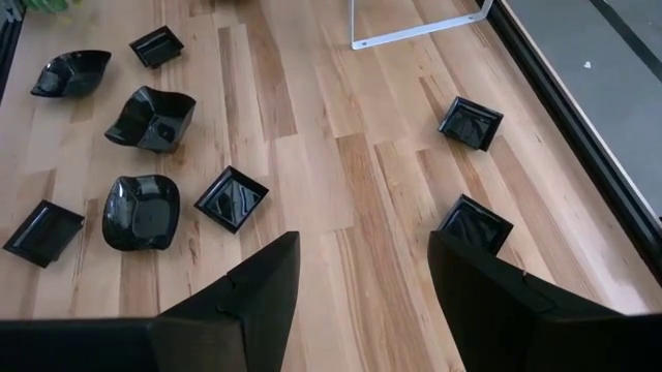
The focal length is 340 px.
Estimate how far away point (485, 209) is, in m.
0.36
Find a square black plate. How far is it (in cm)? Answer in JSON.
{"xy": [229, 202], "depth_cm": 38.0}
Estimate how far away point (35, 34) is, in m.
0.54
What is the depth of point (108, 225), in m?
0.35
